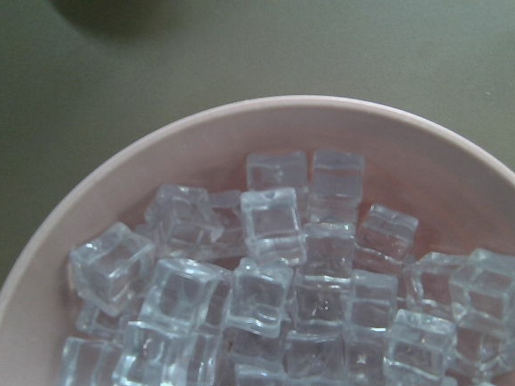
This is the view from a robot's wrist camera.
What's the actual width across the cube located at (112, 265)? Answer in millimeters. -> Approximately 31 mm.
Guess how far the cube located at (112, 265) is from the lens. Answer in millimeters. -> Roughly 148 mm from the viewpoint.
